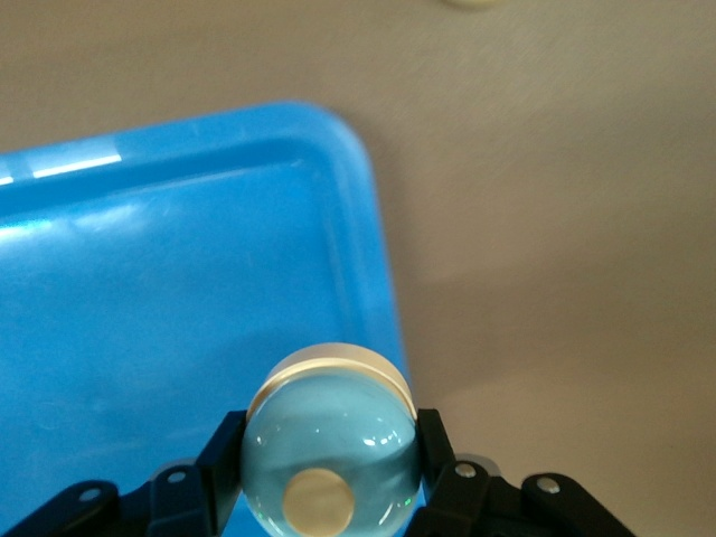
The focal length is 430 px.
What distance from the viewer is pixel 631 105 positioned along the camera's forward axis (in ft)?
0.72

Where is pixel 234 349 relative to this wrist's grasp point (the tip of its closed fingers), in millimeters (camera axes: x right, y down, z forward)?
(-57, -17, 68)

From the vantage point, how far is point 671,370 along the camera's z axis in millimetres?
253

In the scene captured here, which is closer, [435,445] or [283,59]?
[435,445]

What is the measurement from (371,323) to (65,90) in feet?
0.60

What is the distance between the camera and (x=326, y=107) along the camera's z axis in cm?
21.1

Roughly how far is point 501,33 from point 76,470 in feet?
1.07

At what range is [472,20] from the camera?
206mm

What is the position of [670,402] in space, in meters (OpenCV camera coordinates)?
(0.187, 0.079, 0.258)

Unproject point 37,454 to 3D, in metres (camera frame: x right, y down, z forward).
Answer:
(-0.181, 0.103, 0.240)

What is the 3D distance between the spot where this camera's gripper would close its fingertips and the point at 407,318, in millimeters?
89

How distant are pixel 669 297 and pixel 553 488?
0.20 m

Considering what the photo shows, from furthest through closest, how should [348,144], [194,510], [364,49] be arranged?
[364,49]
[348,144]
[194,510]

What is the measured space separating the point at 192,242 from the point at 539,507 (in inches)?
7.35

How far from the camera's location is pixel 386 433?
12.4 cm

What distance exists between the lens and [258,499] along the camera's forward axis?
12.4 cm

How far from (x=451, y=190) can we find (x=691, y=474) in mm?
239

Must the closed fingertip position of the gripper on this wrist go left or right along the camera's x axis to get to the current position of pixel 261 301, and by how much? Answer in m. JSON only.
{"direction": "left", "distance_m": 0.041}

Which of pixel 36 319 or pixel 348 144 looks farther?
pixel 36 319

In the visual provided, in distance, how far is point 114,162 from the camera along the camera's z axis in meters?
0.18

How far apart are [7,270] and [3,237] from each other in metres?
0.02

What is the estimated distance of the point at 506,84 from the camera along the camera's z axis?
21.3cm

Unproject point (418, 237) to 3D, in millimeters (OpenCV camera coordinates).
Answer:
(31, -17, 228)

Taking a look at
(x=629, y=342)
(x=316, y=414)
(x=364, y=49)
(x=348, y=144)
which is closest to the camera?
(x=316, y=414)

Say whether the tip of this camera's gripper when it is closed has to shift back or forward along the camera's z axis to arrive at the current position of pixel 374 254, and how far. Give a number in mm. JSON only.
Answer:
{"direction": "forward", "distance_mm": 33}

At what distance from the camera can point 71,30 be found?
0.20 m
